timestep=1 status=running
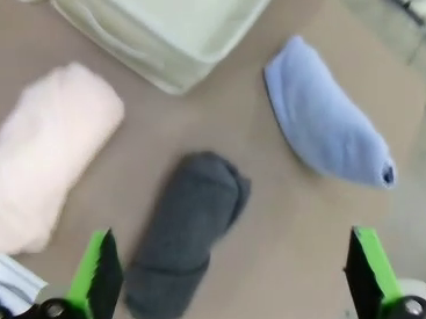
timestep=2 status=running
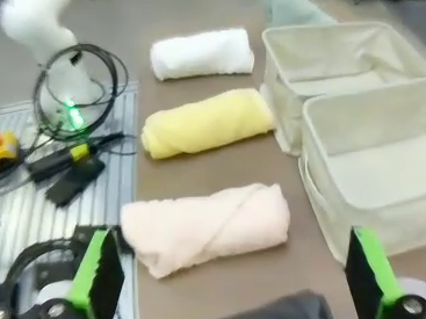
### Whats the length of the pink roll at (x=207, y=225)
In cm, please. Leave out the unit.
22.6

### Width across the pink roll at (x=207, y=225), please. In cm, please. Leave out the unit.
9.0

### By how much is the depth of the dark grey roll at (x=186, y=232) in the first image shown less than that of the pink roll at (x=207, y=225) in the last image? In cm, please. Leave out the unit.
11.1

